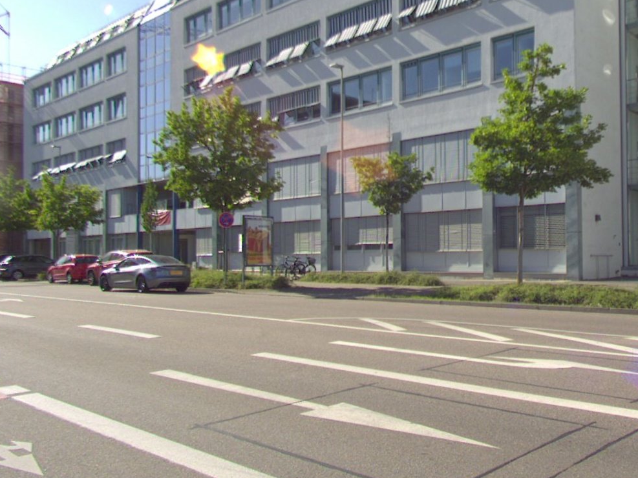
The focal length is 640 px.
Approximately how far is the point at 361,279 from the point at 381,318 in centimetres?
1359

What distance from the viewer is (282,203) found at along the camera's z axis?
38.3 meters

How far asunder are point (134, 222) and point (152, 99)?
920 cm

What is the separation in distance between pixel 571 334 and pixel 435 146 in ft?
66.0

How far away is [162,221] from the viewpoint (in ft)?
161

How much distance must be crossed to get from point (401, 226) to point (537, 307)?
15412 mm

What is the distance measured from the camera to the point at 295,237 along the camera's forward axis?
37675 millimetres

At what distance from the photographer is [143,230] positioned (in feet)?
168

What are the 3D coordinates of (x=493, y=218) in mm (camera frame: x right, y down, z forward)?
(7516, -892, 27084)

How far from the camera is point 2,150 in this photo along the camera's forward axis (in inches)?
2939

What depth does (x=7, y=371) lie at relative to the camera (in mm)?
9074

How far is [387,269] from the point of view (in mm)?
26859

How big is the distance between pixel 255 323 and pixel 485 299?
7.29m

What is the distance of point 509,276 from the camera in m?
26.4

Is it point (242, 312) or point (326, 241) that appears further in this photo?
point (326, 241)

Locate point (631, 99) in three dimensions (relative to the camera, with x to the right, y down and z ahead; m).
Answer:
(14.30, -6.26, 27.83)

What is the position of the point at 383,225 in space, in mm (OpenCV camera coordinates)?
(3299, -694, 32359)

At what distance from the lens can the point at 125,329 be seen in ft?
43.7

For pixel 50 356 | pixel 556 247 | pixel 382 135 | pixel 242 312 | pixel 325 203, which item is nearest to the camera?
pixel 50 356

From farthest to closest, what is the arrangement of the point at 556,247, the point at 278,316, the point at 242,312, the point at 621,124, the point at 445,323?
1. the point at 621,124
2. the point at 556,247
3. the point at 242,312
4. the point at 278,316
5. the point at 445,323

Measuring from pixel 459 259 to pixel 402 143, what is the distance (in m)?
6.41

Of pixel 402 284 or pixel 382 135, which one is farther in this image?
pixel 382 135

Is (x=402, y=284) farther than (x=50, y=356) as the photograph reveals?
Yes
